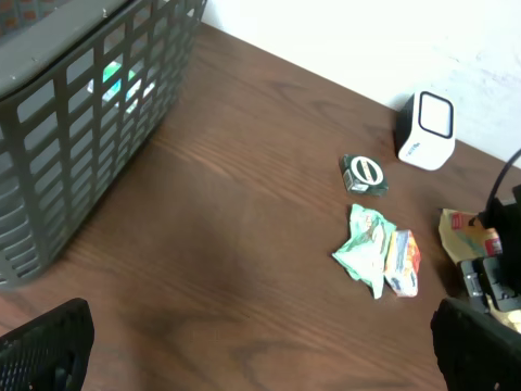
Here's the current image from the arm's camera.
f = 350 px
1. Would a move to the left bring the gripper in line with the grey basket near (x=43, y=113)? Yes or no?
Yes.
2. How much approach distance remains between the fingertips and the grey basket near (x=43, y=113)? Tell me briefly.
Roughly 11.4 centimetres ahead of the tips.
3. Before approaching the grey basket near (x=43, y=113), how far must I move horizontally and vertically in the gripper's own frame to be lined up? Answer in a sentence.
Go 11.4 centimetres left and 3.0 centimetres up.
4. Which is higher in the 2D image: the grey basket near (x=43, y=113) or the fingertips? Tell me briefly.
In the 2D image, the grey basket near (x=43, y=113) appears higher than the fingertips.
